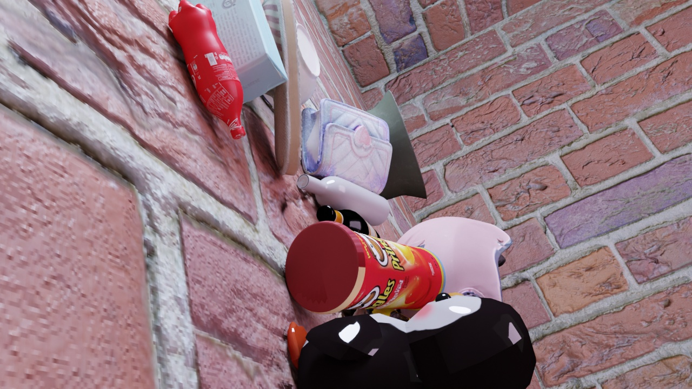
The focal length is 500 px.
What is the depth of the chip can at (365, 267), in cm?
54.6
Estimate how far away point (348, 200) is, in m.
0.726
